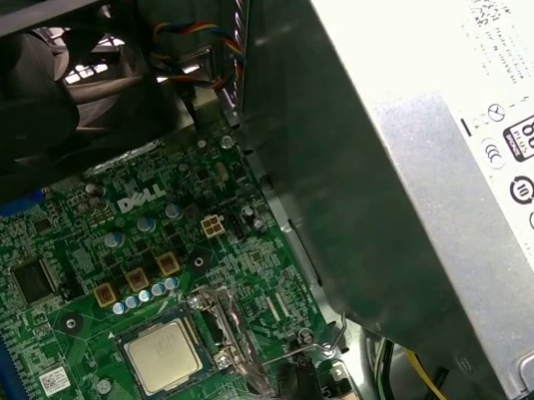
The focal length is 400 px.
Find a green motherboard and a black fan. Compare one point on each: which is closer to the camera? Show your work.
Green motherboard: at (146, 292), depth ≈ 21.0 cm
Black fan: at (30, 129), depth ≈ 12.4 cm
Comparison: 12.4 < 21.0
Closer to the camera: black fan
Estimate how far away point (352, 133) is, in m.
0.103
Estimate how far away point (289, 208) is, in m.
0.224
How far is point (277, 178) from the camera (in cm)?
21.5
